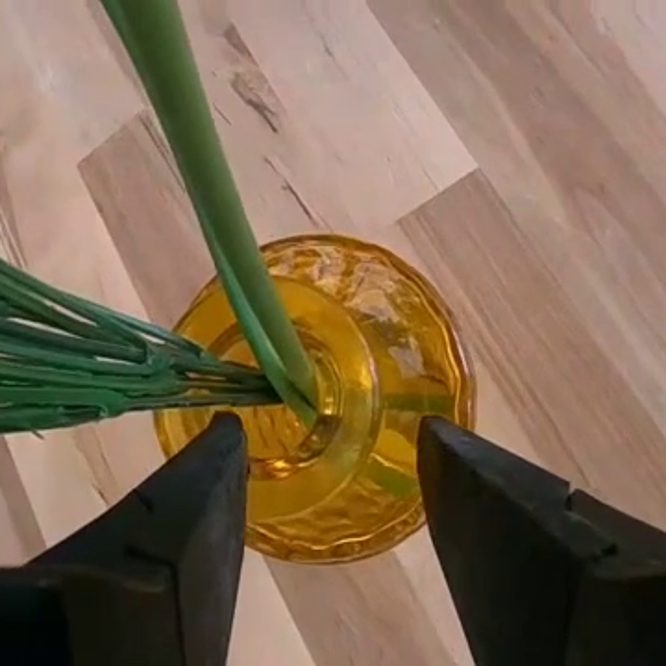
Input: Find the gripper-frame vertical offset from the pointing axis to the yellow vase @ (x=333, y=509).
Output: Down: 2.4 centimetres.
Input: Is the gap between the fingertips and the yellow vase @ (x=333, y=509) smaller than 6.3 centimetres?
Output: Yes.
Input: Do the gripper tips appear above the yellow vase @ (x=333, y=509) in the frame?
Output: Yes.
